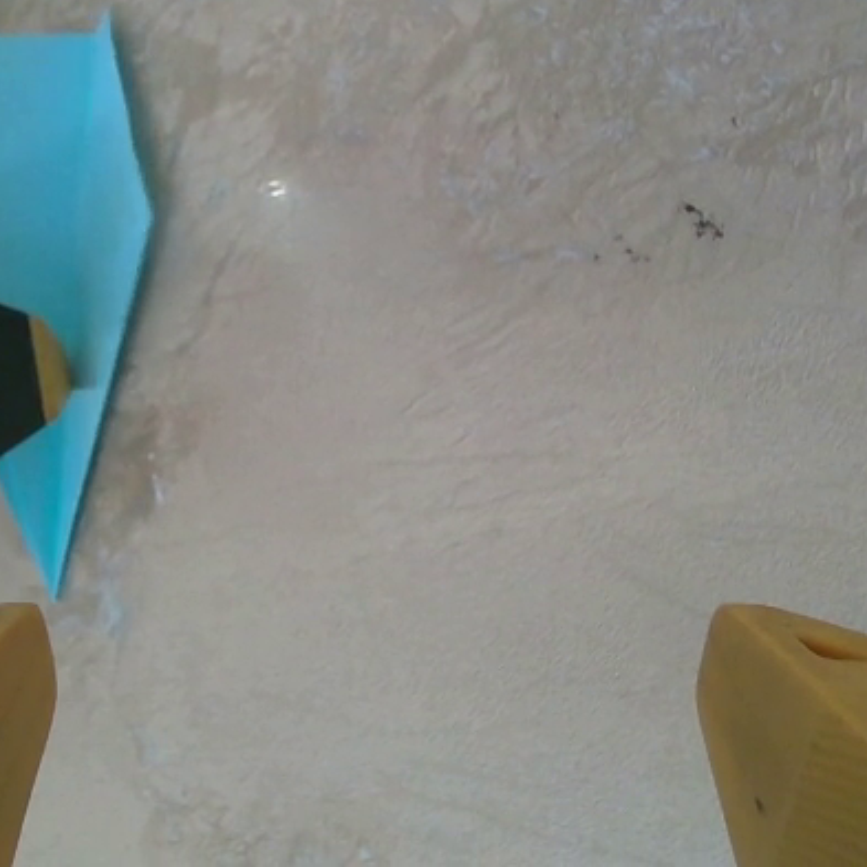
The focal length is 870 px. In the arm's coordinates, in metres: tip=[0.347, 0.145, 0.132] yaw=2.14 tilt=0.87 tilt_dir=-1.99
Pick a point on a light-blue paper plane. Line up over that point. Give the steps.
Light-blue paper plane: pixel (14, 118)
Going straight down, the gripper lands at: (672, 587)
Error right in the picture: about -0.208 m
Error up in the picture: about 0.154 m
Picture right, in the arm's axes = (cos(yaw), sin(yaw)) = (cos(2.14), sin(2.14)) = (-0.539, 0.842)
Picture up, in the arm's axes = (-sin(yaw), cos(yaw)) = (-0.842, -0.539)
Move = error right * picture right + error up * picture up = -0.208 * (-0.539, 0.842) + 0.154 * (-0.842, -0.539) = (-0.018, -0.258) m
Target = tip + move = (0.347, 0.145) + (-0.018, -0.258) = (0.329, -0.113) m
Length of the move = sqrt((-0.018)^2 + (-0.258)^2) = 0.259 m
Already lined up (within 0.02 m)? 0.259 >= 0.02, so no
